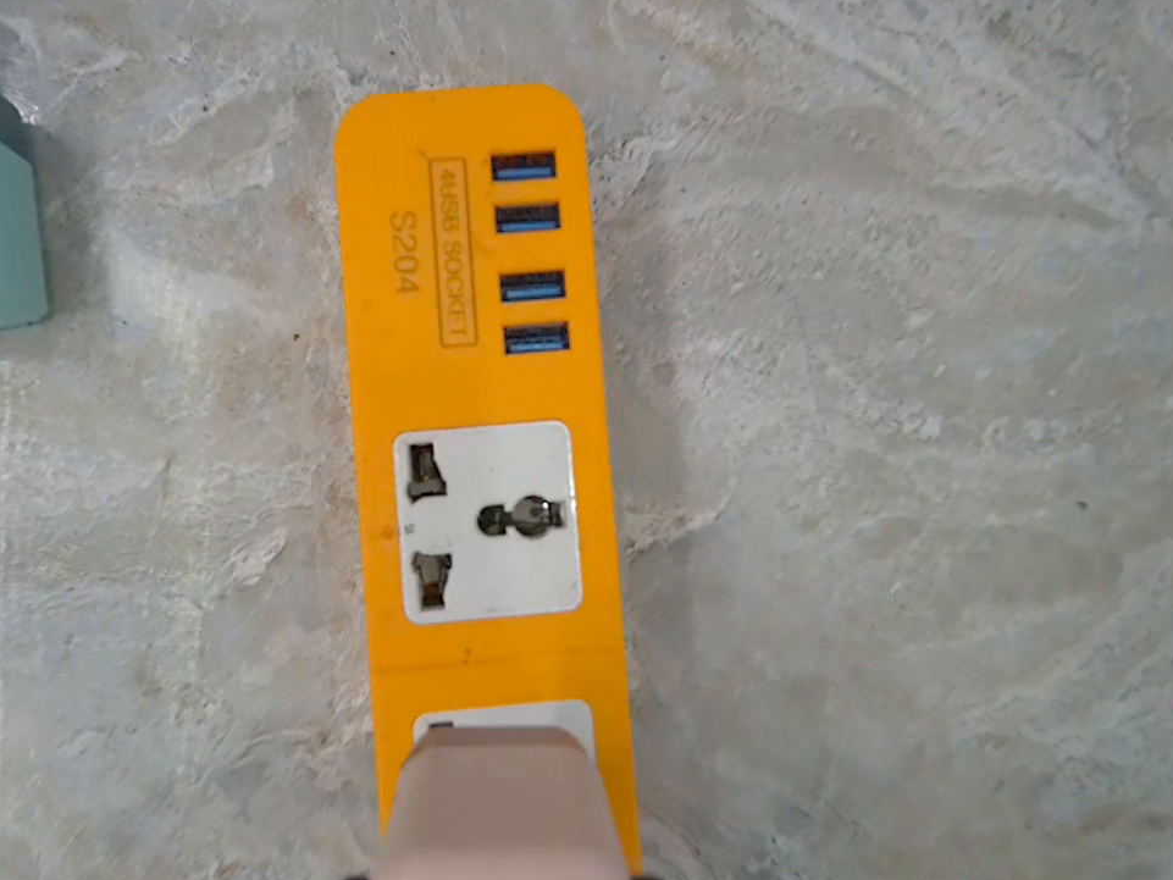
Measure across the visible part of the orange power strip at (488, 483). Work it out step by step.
Actual span ≈ 4.8 cm
Edge pixels: (359, 493), (610, 475)
Span in pixels = √((610 - 359)² + (493 - 475)²) = 252 px
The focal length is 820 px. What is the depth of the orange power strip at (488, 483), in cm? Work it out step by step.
Depth = focal length × actual span / span in pixels = 820 × 4.8 / 252 = 15.6 cm
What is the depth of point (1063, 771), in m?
0.191
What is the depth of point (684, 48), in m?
0.191
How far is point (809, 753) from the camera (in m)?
0.189
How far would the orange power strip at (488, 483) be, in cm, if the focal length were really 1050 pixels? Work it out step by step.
Depth = focal length × actual span / span in pixels = 1050 × 4.8 / 252 = 20.0 cm
